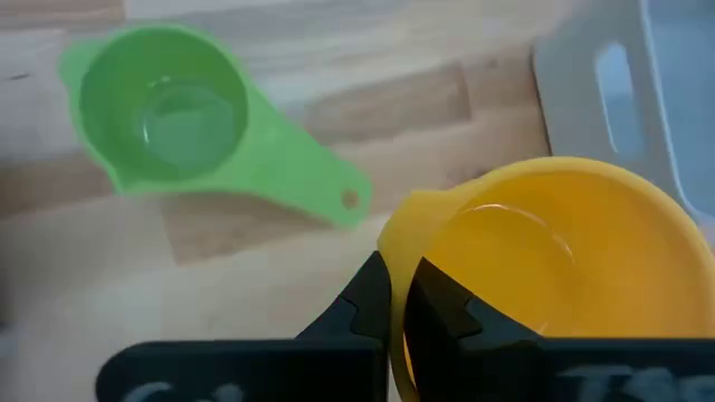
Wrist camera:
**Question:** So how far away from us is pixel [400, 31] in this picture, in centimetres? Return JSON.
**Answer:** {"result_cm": 22.6}

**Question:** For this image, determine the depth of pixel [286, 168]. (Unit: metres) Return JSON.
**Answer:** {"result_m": 0.174}

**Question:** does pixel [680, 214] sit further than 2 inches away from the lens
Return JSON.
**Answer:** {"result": true}

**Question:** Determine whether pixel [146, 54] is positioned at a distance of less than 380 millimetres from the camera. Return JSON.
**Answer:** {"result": true}

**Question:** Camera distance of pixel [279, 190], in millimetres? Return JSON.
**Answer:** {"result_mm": 173}

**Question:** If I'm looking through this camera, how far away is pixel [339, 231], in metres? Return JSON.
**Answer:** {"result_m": 0.216}

